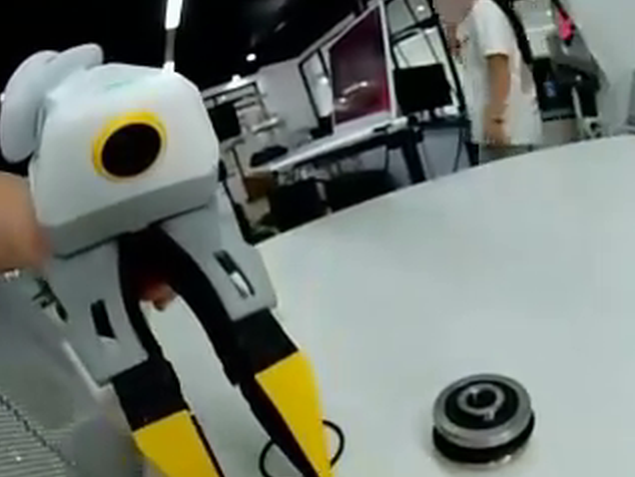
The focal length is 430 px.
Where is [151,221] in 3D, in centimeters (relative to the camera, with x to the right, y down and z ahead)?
(-6.8, -1.0, 16.6)

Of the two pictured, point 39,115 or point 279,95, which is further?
point 279,95

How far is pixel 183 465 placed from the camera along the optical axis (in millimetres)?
116

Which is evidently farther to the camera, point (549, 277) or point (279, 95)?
point (279, 95)

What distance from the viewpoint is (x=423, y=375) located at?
212mm

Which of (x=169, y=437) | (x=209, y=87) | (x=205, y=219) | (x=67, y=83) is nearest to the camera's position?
(x=169, y=437)

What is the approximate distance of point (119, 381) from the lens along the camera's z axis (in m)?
0.129

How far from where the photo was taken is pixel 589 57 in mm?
1906

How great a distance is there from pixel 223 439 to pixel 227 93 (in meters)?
5.367

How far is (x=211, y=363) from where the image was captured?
0.302 meters

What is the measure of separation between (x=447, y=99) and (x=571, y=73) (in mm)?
879

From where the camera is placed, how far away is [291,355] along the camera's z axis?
0.484ft

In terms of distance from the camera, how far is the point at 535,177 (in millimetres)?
591

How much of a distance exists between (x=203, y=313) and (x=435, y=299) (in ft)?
0.591

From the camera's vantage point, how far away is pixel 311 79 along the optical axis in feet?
17.111

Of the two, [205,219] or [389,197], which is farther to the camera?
[389,197]

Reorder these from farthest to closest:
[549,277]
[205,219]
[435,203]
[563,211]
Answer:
[435,203] → [563,211] → [549,277] → [205,219]

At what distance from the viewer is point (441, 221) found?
0.475 m

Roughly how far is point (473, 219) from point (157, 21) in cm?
380.5

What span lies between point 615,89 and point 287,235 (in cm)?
222.0

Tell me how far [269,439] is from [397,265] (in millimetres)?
218

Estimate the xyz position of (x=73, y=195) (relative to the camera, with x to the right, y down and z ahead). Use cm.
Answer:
(-8.5, -2.1, 13.3)

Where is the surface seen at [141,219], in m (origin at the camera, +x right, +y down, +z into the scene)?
(-0.070, -0.011, 0.160)
